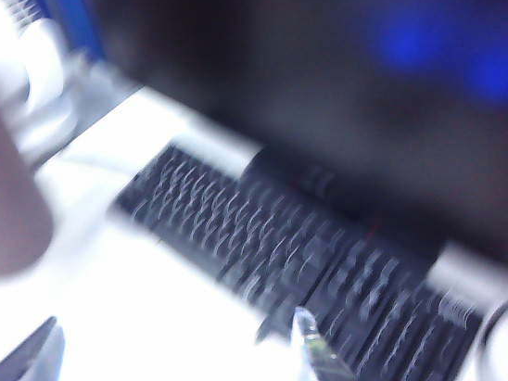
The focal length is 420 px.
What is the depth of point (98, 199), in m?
0.621
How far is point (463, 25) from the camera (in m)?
0.252
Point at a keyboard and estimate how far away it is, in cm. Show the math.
Pixel: (270, 242)
Opposite edges: (131, 180), (460, 364)
Span in pixels = √((460 − 131)² + (364 − 180)²) = 377 px
Actual span ≈ 44.5 cm
Distance = focal length × actual span / span in pixels = 420 × 44.5 / 377 = 49.6 cm
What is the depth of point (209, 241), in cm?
53.4
